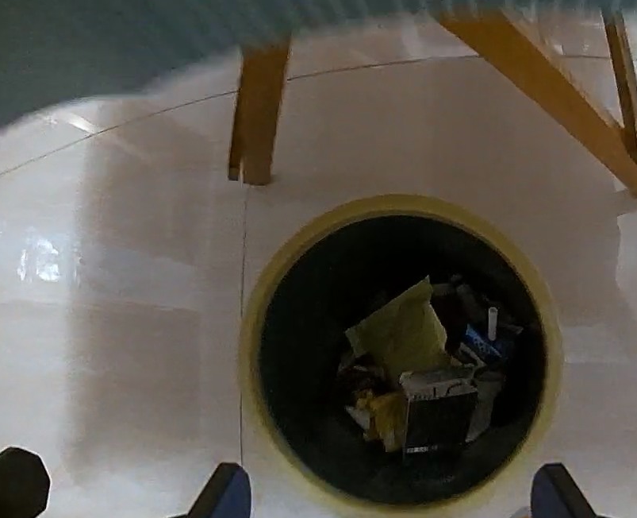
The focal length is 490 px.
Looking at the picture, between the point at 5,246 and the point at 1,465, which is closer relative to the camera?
the point at 1,465

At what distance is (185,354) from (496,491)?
0.527 meters

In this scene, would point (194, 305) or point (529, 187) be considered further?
point (194, 305)

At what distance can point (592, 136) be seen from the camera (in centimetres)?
35.3

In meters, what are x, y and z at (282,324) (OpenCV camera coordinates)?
(-0.029, 0.053, 0.393)

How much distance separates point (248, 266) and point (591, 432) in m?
0.499

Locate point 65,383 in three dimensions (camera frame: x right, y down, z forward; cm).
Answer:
(-48.5, 21.0, 80.6)

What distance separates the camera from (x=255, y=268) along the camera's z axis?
0.673 metres

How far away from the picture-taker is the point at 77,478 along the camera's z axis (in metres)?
0.771

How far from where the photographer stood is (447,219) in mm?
336

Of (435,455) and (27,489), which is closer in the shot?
(27,489)

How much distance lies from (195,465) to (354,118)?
0.552 m

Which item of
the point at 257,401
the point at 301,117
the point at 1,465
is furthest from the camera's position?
the point at 301,117

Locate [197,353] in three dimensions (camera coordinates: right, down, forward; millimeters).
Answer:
(-183, 134, 697)

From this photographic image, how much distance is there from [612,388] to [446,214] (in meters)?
0.333

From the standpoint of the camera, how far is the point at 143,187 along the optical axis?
0.784m

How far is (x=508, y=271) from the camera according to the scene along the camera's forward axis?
0.334 m

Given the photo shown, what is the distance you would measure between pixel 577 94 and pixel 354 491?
34.4 cm

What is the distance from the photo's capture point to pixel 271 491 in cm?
62.0

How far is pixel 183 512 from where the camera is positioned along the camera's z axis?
67.2 cm

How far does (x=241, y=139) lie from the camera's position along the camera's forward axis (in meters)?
0.498

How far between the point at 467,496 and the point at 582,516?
0.821 ft

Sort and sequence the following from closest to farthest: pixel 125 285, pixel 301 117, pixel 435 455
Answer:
pixel 435 455
pixel 301 117
pixel 125 285
